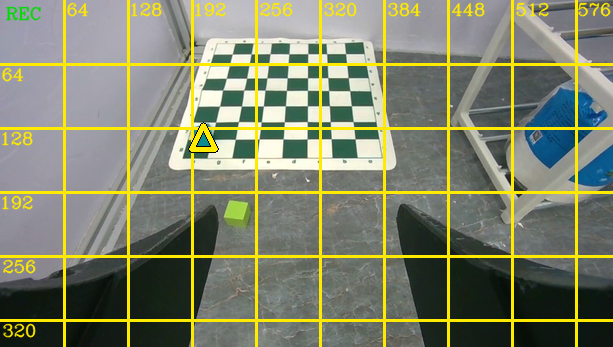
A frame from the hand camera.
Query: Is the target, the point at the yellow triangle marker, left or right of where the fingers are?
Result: left
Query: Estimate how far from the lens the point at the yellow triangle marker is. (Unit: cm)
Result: 47
